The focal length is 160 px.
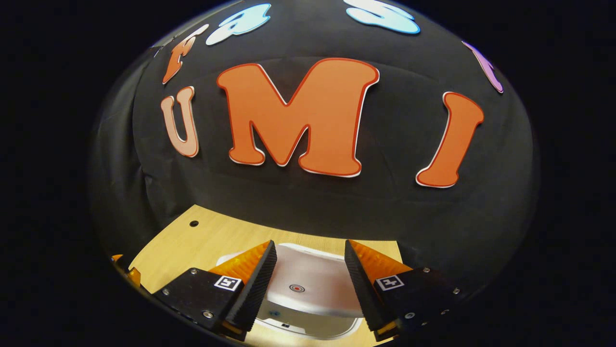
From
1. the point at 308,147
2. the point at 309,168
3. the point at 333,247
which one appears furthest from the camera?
the point at 333,247

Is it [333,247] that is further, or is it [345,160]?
[333,247]

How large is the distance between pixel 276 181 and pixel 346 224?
28.1 cm

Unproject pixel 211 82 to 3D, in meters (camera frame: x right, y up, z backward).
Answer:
(-0.246, 0.276, -0.254)

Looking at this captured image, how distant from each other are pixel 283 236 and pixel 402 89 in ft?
2.230

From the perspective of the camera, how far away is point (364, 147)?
305mm

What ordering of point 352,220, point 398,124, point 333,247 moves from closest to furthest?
point 398,124
point 352,220
point 333,247

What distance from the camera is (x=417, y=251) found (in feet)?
1.655

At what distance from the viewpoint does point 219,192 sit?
544mm

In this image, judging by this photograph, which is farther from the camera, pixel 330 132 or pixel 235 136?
pixel 235 136

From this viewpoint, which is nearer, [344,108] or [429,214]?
[344,108]

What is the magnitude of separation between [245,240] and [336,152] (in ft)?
1.782

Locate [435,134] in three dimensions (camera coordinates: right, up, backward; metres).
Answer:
(0.275, 0.109, -0.237)

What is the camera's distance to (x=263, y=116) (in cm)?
29.8

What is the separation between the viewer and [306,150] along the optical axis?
334 mm

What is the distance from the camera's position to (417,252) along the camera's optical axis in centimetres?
50.1

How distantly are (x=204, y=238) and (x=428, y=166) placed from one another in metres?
0.862

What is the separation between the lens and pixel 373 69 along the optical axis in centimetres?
19.3

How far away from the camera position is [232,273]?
77 millimetres

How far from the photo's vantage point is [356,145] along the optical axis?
0.998ft

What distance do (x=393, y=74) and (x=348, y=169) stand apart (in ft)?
0.850

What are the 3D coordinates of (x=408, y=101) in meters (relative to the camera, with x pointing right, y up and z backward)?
(0.194, 0.169, -0.217)

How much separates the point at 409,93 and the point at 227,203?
28.76 inches
